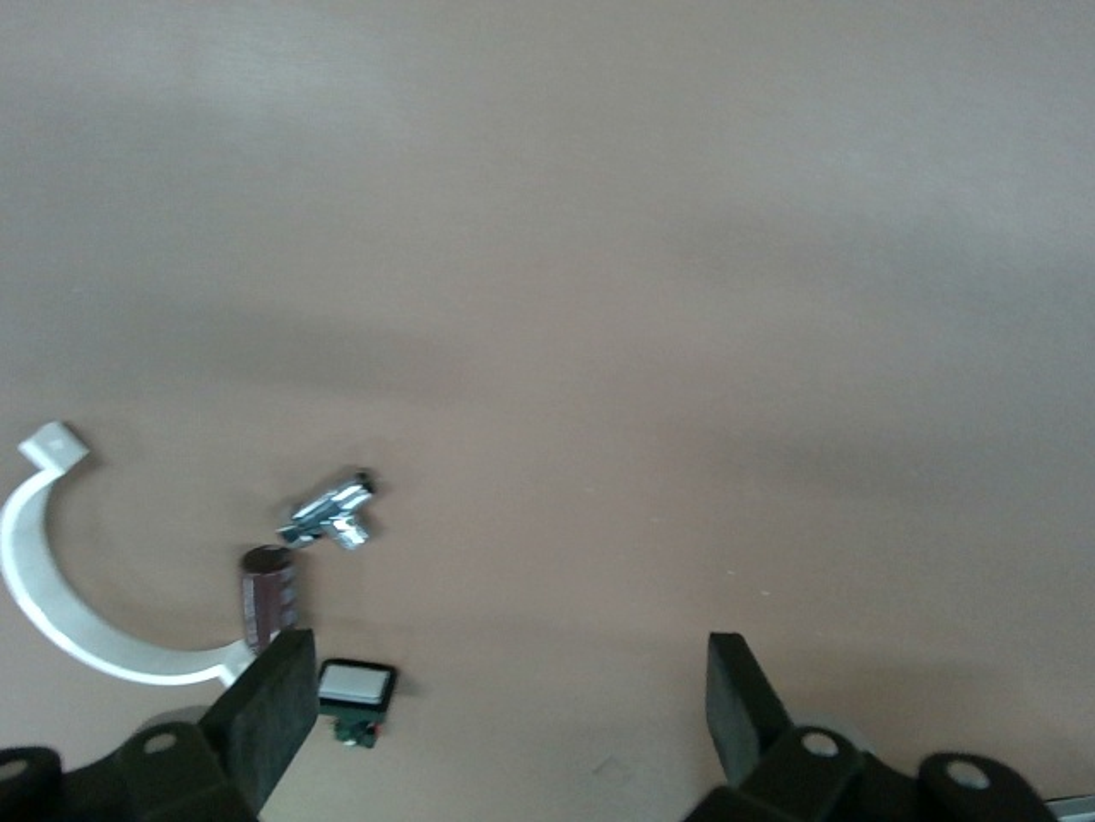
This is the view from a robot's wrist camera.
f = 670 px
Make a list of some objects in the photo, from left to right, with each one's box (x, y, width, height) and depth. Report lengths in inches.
- white curved plastic part: [0, 421, 253, 264]; 16.1 in
- dark metallic cylinder: [240, 546, 58, 108]; 15.2 in

